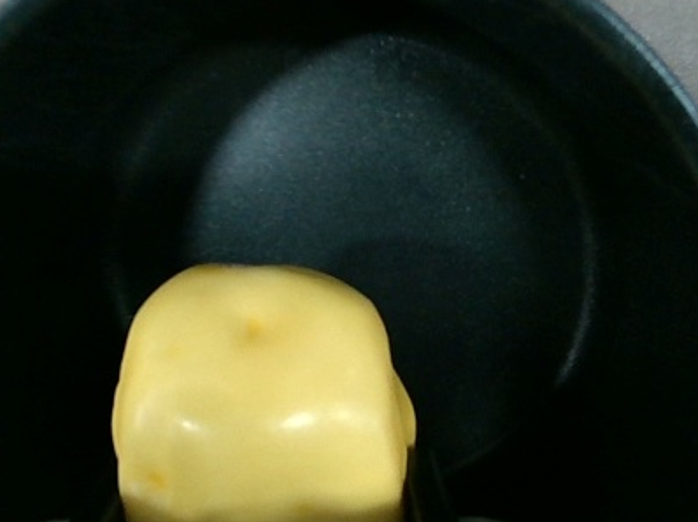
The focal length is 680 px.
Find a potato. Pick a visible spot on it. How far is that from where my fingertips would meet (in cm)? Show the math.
Where the fingertips would meet: at (274, 479), depth ≈ 16.4 cm
Potato: at (263, 449), depth ≈ 12.7 cm
Ahead = object depth - fingertip depth = 12.7 - 16.4 = -3.7 cm
Right of the fingertips ≈ 0.0 cm
Down from the fingertips ≈ -1.9 cm
Straight-line distance = √(ahead² + right² + down²) = √((-3.7)² + 0.0² + (-1.9)²) = 4.2 cm
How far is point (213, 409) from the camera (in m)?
0.127
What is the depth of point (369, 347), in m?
0.140
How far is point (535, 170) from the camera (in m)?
0.191
